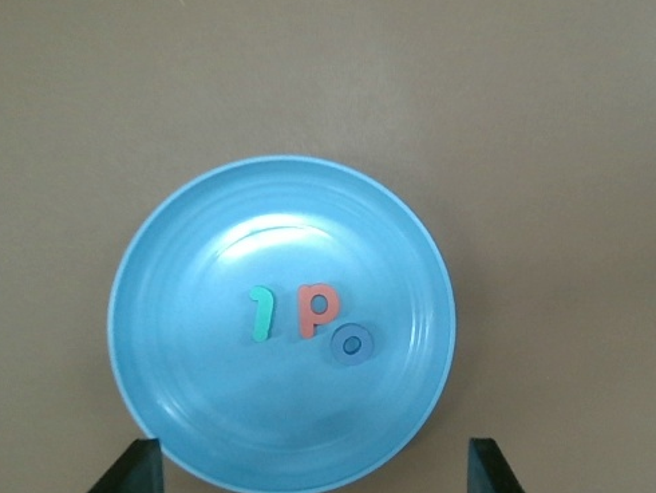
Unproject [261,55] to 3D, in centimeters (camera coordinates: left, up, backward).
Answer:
(4.0, 11.6, -31.8)

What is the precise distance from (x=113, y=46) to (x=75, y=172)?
0.256 feet

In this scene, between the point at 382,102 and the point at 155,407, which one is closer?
the point at 155,407

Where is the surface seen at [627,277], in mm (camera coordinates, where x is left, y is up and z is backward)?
(-197, -21, -331)

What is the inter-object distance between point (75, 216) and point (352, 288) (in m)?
0.17

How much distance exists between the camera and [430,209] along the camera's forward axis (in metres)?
0.33

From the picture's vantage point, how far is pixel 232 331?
0.31 metres

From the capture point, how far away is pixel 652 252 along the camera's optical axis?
0.33 m

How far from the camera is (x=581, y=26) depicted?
0.33m

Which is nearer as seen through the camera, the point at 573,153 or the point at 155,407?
the point at 155,407

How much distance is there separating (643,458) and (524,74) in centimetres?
26.6

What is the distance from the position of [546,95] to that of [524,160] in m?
0.04

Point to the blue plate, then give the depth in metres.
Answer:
(184, 395), 0.310 metres

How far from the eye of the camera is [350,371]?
0.32 m

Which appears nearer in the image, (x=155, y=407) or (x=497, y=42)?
(x=155, y=407)

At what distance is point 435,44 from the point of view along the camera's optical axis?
32.3cm

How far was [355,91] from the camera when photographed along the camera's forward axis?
0.32 metres

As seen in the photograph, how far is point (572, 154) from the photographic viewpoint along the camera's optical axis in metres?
0.33
